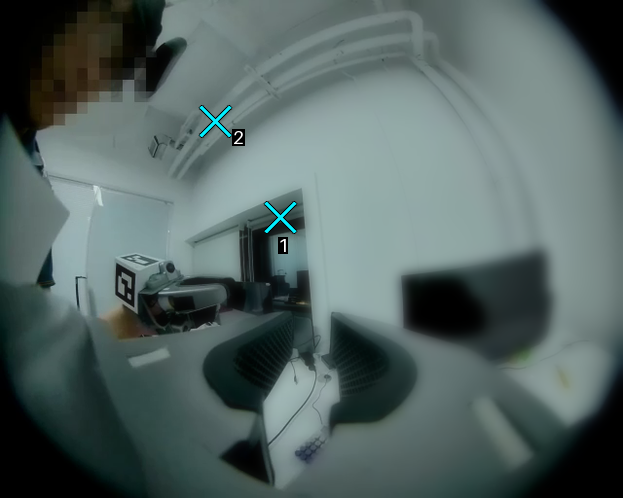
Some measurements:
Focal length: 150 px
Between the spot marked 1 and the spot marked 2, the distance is 143.3 centimeters.
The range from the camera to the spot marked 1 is 120.3 centimeters.
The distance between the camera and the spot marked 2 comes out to 119.3 centimeters.
